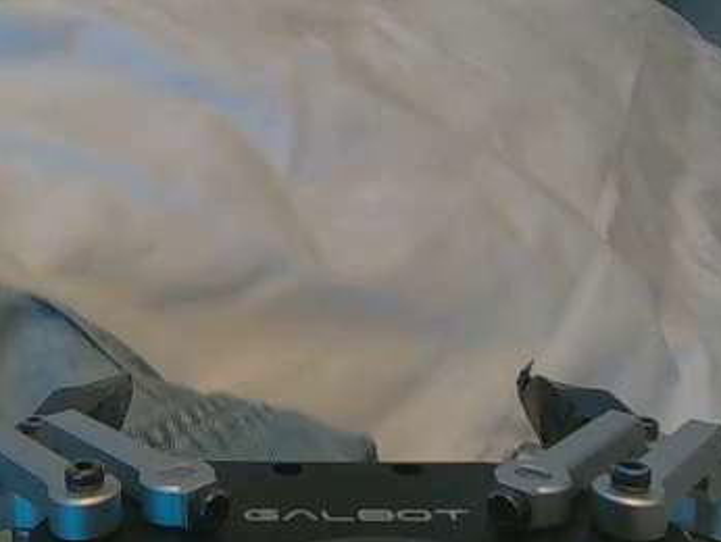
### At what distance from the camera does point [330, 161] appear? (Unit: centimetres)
It's roughly 44.7 centimetres from the lens.

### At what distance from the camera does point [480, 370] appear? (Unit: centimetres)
It's roughly 42.5 centimetres from the lens.

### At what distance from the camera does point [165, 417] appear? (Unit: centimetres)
It's roughly 25.2 centimetres from the lens.

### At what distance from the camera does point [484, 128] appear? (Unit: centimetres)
It's roughly 59.0 centimetres from the lens.

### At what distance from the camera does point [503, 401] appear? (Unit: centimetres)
It's roughly 42.1 centimetres from the lens.

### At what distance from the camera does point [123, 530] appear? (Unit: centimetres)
It's roughly 10.5 centimetres from the lens.

